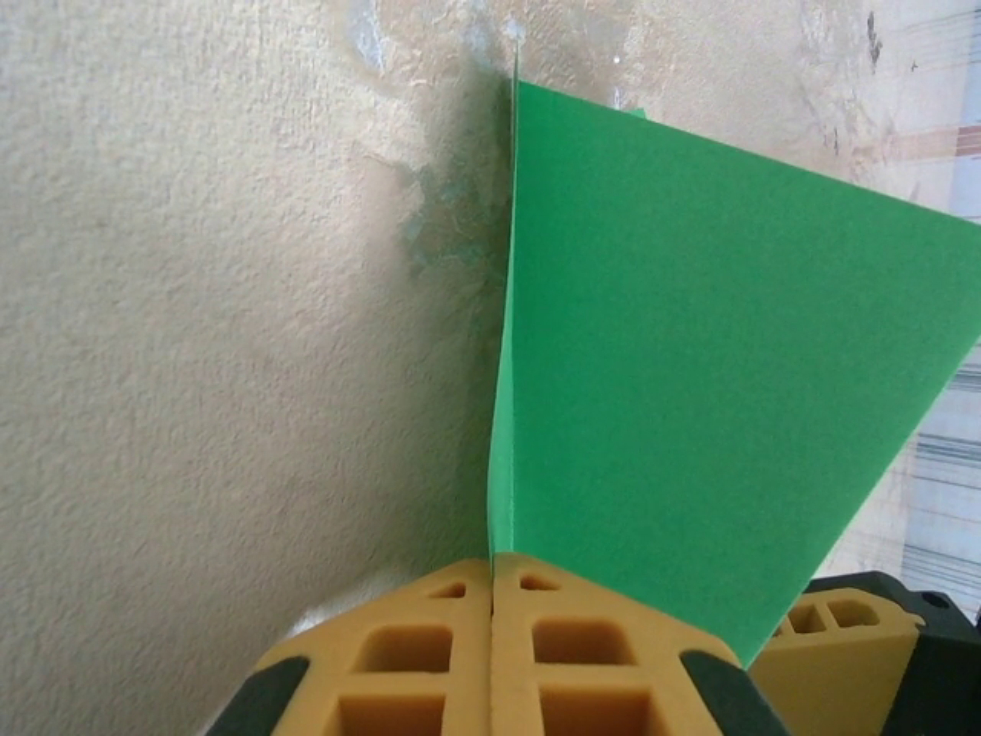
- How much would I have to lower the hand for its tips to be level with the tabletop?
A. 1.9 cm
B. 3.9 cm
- A
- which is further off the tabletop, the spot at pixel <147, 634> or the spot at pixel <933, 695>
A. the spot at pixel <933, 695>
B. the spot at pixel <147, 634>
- A
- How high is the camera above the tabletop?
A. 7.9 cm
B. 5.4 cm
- A
